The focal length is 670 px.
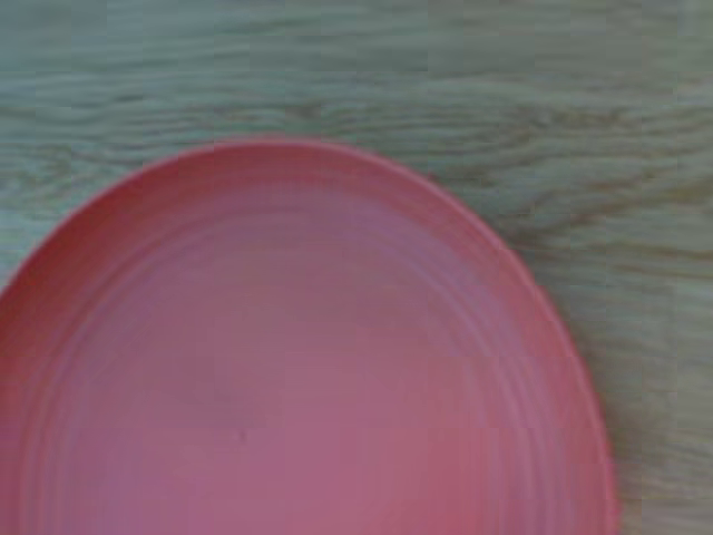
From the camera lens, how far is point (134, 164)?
26.6 cm

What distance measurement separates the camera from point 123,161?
10.55 inches

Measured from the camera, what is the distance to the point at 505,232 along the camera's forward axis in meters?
0.220
